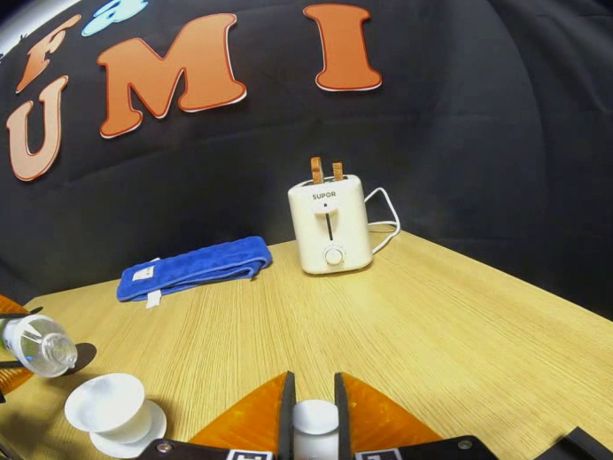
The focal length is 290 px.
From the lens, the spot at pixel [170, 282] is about 55.4 centimeters away.
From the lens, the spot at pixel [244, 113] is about 62.2 centimeters away.
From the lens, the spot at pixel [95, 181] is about 58.7 centimeters away.
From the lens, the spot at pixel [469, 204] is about 65.7 centimeters away.
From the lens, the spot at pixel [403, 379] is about 19.7 centimeters away.
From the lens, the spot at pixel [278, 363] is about 25.7 centimeters away.
